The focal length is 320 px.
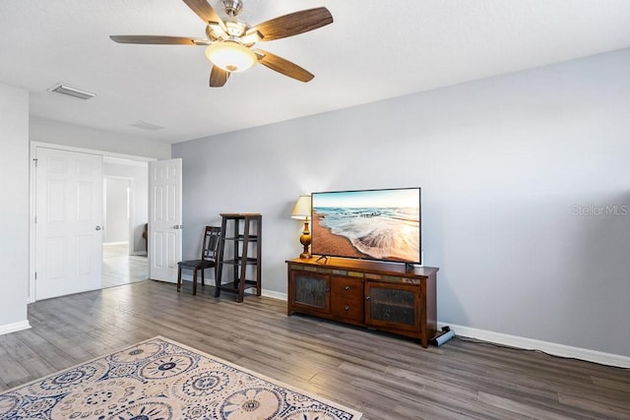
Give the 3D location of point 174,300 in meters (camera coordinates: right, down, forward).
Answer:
(-1.90, 1.23, 4.30)

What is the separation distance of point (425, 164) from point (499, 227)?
3.04ft

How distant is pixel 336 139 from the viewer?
394cm

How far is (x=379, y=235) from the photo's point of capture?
327cm

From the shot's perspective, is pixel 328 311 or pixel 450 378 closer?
pixel 450 378

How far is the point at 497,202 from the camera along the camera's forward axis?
117 inches

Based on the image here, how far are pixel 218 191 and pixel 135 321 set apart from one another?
230cm

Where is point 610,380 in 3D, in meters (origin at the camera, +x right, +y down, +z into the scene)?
(2.13, 1.23, 2.29)

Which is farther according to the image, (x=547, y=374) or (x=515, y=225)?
(x=515, y=225)

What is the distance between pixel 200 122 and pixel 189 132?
0.66 meters

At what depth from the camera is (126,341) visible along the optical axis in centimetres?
293

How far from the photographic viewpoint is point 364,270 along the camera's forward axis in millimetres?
3152

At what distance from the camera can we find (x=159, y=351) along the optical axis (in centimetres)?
272

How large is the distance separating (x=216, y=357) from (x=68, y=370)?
1.07 metres

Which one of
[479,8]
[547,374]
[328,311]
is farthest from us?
[328,311]

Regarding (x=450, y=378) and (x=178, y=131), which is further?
(x=178, y=131)

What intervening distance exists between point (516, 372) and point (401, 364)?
848 mm

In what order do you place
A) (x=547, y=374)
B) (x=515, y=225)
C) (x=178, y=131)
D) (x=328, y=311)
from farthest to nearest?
(x=178, y=131), (x=328, y=311), (x=515, y=225), (x=547, y=374)

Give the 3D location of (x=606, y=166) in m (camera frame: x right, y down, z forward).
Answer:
(2.34, -0.35, 2.54)

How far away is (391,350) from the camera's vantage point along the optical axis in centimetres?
277

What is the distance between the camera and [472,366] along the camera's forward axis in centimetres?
249

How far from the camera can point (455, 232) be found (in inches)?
125

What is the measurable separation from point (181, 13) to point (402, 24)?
1469 mm
